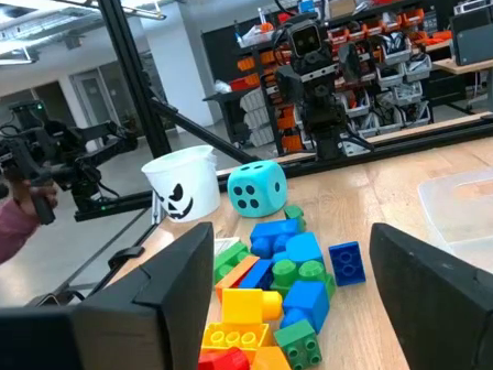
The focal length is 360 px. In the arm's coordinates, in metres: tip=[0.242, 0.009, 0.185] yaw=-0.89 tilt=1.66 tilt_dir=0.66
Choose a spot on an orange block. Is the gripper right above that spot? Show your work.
Orange block: at (231, 280)
Going straight down, the gripper lands: below the image
Offset right in the image ≈ -0.087 m
Offset up in the image ≈ 0.250 m
Image right, in the arm's axes = (cos(yaw), sin(yaw)) = (cos(-0.89), sin(-0.89)) = (0.629, -0.777)
Image up, in the arm's axes = (-sin(yaw), cos(yaw)) = (0.777, 0.629)
Move = offset right · image right + offset up · image up = -0.087 · (0.629, -0.777) + 0.250 · (0.777, 0.629) = (0.140, 0.225) m
Goal = tip + move = (0.242, 0.009) + (0.140, 0.225) = (0.382, 0.234) m
Length of the move = √(0.140² + 0.225²) = 0.265 m
Lined up (within 0.02 m)? 0.265 ≥ 0.02, so no
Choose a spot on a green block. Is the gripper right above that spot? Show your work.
Green block: at (295, 338)
Going straight down, the gripper lands: below the image
Offset right in the image ≈ -0.024 m
Offset up in the image ≈ 0.151 m
Image right, in the arm's axes = (cos(yaw), sin(yaw)) = (cos(-0.89), sin(-0.89)) = (0.629, -0.777)
Image up, in the arm's axes = (-sin(yaw), cos(yaw)) = (0.777, 0.629)
Move = offset right · image right + offset up · image up = -0.024 · (0.629, -0.777) + 0.151 · (0.777, 0.629) = (0.102, 0.114) m
Goal = tip + move = (0.242, 0.009) + (0.102, 0.114) = (0.344, 0.123) m
Length of the move = √(0.102² + 0.114²) = 0.153 m
Lined up (within 0.02 m)? 0.153 ≥ 0.02, so no
